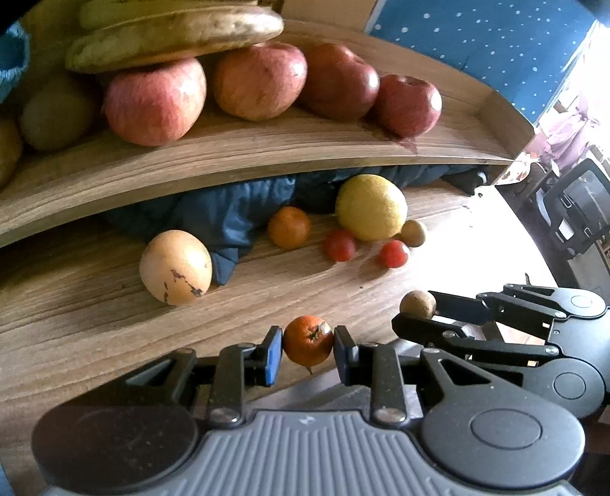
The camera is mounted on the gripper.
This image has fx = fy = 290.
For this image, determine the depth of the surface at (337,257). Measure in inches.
9 in
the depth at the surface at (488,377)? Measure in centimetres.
7 cm
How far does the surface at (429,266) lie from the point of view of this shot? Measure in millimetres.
258 mm
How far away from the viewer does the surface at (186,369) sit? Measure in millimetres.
81 mm
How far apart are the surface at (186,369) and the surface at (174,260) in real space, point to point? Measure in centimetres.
8 cm
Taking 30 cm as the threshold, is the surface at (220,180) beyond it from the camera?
no
